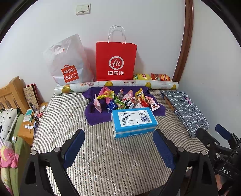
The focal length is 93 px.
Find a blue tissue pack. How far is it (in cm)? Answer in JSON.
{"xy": [134, 120], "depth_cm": 30.9}
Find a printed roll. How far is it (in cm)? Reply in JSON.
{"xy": [116, 85], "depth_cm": 51.6}
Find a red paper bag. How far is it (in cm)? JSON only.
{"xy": [116, 60], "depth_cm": 47.5}
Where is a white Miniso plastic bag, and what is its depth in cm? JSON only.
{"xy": [68, 63], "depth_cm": 39.7}
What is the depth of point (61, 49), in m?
0.32
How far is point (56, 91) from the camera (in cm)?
44.8
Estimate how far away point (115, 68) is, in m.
0.51
